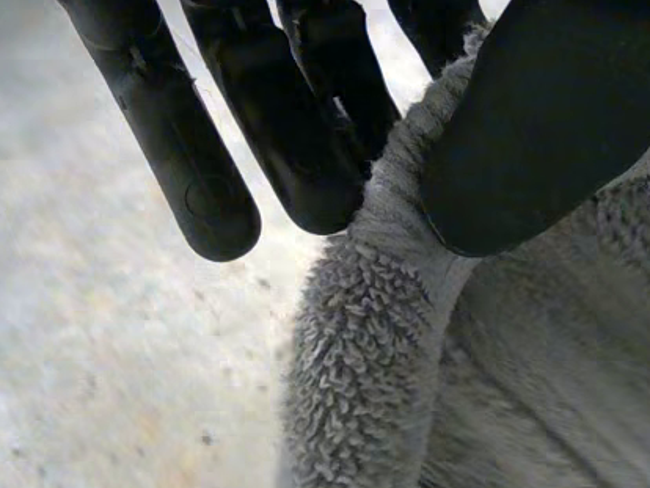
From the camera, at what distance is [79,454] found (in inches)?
25.21

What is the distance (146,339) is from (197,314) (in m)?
0.059

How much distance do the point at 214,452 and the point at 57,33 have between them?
0.838m

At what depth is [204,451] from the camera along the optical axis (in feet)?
2.000

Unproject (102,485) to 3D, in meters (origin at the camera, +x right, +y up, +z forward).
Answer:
(-0.210, -0.231, 0.613)

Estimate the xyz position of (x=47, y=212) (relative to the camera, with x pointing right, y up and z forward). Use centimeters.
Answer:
(-36.4, 4.2, 86.0)

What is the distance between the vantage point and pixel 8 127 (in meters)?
0.986

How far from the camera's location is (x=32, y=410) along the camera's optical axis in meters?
0.684

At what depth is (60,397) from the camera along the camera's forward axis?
685 millimetres

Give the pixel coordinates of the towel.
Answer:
(412,377)

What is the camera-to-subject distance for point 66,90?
1013 mm

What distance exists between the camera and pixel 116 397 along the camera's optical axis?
2.194ft

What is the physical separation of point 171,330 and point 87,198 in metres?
0.264

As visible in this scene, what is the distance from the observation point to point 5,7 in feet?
3.954
